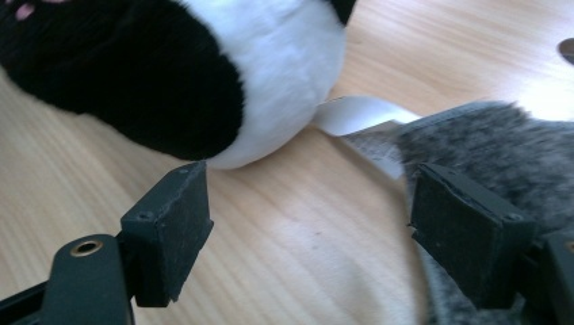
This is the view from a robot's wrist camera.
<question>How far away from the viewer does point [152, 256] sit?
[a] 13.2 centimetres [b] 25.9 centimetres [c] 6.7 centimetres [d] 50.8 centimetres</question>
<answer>[c] 6.7 centimetres</answer>
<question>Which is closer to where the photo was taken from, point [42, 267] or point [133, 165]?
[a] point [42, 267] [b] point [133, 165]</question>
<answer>[a] point [42, 267]</answer>
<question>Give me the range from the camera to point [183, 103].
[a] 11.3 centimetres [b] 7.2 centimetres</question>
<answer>[a] 11.3 centimetres</answer>
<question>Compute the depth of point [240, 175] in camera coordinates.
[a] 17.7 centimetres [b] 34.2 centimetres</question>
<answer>[a] 17.7 centimetres</answer>
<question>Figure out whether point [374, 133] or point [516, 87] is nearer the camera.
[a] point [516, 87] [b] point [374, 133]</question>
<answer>[b] point [374, 133]</answer>
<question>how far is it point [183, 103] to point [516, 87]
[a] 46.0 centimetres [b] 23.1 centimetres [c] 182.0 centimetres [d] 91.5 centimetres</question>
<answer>[b] 23.1 centimetres</answer>
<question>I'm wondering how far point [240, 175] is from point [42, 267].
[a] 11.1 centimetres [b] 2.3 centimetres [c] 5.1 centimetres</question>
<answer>[a] 11.1 centimetres</answer>
